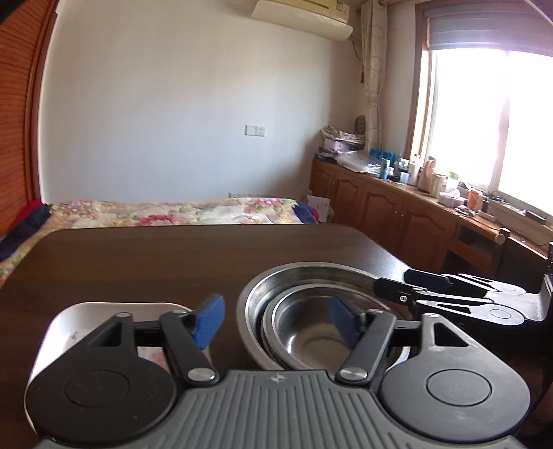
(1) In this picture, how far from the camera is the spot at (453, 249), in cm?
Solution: 110 centimetres
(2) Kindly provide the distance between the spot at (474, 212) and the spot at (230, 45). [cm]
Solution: 213 centimetres
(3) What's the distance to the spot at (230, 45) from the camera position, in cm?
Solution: 165 centimetres
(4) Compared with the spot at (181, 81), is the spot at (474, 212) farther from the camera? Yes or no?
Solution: no
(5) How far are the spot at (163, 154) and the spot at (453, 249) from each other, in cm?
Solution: 211 centimetres
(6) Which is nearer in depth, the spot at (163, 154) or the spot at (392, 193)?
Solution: the spot at (392, 193)
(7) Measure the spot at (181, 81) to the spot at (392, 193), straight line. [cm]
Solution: 178 centimetres
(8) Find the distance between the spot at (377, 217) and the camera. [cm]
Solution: 163 centimetres
